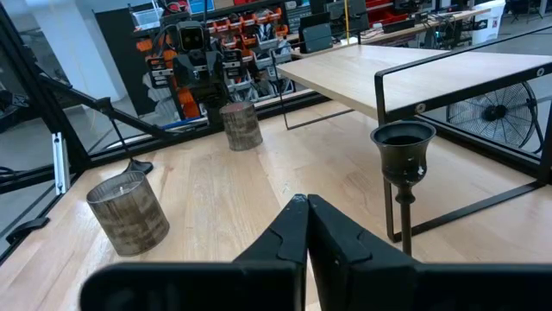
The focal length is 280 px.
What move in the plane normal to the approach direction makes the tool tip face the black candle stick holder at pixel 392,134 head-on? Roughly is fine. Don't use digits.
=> right by five centimetres; up by one centimetre
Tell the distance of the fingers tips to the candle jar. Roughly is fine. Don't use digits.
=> thirty-one centimetres
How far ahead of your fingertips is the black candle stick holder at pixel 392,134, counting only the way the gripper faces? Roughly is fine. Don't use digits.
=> five centimetres
